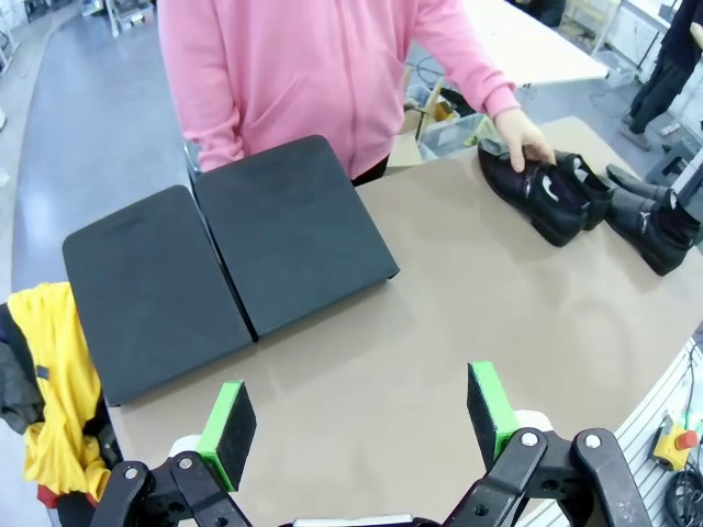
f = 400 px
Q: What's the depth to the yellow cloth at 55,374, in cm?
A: 66.9
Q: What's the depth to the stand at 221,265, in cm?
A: 52.1
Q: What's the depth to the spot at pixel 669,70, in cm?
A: 187.1
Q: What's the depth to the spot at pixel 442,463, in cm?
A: 47.6
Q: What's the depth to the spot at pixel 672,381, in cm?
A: 66.4
